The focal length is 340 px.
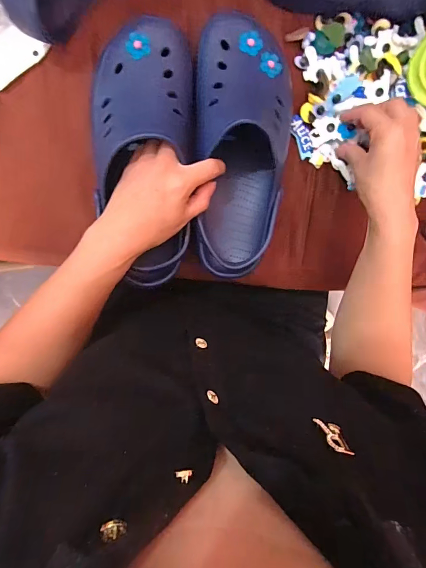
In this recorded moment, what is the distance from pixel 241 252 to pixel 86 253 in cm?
17.3

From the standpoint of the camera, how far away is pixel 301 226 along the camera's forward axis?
456mm

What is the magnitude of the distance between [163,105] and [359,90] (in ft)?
0.794

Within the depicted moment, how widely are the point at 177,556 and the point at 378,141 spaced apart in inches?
15.52

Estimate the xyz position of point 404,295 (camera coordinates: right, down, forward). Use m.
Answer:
(0.221, 0.013, 0.394)

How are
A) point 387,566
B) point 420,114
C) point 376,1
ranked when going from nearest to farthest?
point 387,566 < point 376,1 < point 420,114

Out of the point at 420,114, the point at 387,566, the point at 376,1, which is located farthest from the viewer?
the point at 420,114

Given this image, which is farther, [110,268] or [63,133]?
[63,133]

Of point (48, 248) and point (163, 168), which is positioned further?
point (48, 248)

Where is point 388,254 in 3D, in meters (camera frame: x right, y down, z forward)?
(0.197, -0.033, 0.382)

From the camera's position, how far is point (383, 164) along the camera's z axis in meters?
0.364

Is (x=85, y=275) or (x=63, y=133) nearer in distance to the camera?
(x=85, y=275)

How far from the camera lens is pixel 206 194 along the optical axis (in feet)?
1.207

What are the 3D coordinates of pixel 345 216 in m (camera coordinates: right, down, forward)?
(0.177, -0.091, 0.456)

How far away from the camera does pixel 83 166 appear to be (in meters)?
0.435

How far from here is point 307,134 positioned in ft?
1.428

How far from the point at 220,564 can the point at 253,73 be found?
16.37 inches

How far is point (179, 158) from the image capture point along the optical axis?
34.5 cm

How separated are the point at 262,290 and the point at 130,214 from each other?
0.236 meters

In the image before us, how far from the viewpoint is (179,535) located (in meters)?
0.167

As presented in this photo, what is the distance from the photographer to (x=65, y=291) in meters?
0.334

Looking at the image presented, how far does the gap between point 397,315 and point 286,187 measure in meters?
0.210

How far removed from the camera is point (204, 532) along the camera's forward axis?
170 mm
